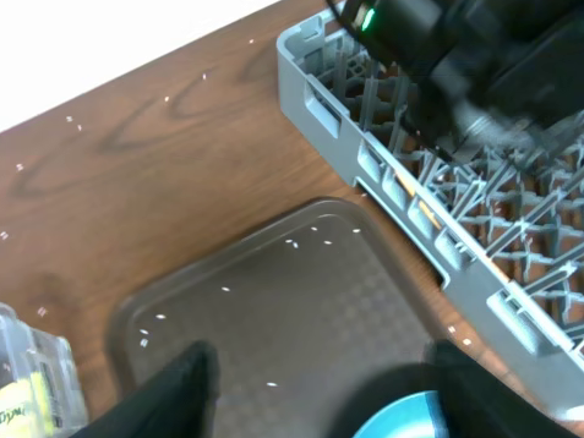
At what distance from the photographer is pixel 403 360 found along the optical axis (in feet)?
1.260

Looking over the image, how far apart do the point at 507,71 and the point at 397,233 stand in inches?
10.89

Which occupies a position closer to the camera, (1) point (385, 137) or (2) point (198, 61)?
(1) point (385, 137)

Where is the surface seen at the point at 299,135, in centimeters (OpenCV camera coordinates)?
(1.0, -10.7, 51.1)

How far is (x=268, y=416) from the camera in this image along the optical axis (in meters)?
0.372

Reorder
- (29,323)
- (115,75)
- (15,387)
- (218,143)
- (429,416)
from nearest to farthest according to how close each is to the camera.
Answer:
(429,416)
(15,387)
(29,323)
(218,143)
(115,75)

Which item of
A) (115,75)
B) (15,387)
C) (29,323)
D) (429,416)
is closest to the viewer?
(429,416)

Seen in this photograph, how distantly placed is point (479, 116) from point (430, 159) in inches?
10.03

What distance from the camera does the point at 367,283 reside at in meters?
0.420

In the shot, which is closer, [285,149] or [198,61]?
[285,149]

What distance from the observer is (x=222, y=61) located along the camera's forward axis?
0.570 metres

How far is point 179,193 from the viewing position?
1.590 feet

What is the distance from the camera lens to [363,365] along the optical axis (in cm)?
38.5

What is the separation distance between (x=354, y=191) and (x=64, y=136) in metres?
0.377

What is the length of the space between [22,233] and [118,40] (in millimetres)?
266

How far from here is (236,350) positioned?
0.400 metres

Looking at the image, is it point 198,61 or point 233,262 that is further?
point 198,61

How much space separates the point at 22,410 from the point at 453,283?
418 millimetres

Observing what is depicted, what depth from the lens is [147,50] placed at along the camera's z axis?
1.848 ft

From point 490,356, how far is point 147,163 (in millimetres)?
446

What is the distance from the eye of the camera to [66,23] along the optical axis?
482 mm

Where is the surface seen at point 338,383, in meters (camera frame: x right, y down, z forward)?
(0.045, 0.159, 0.380)

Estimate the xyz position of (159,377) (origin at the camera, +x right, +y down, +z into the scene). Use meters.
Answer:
(-0.024, 0.029, 0.074)
